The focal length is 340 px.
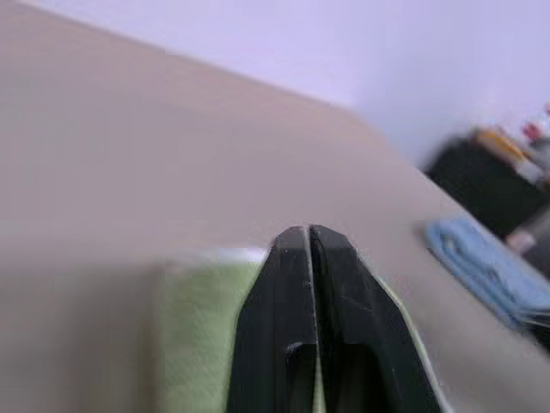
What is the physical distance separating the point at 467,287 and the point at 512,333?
0.059 meters

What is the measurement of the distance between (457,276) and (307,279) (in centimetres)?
38.5

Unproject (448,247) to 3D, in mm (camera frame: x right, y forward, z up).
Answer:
(206, 403, -47)

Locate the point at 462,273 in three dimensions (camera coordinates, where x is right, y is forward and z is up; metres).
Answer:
(0.216, 0.389, -0.075)

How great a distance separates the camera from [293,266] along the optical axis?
74mm

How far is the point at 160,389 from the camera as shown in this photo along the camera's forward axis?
138 millimetres

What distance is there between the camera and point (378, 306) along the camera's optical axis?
2.54 inches

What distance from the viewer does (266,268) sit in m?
0.074

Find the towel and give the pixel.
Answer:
(193, 318)

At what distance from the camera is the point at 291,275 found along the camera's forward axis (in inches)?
2.79

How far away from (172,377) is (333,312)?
10.6cm

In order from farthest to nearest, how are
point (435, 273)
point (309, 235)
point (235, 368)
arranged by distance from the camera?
point (435, 273) > point (309, 235) > point (235, 368)

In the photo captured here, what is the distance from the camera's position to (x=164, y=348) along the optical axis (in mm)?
148

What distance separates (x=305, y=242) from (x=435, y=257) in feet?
1.190

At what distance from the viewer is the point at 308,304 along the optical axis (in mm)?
63

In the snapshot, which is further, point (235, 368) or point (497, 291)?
point (497, 291)

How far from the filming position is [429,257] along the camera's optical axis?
1.264ft
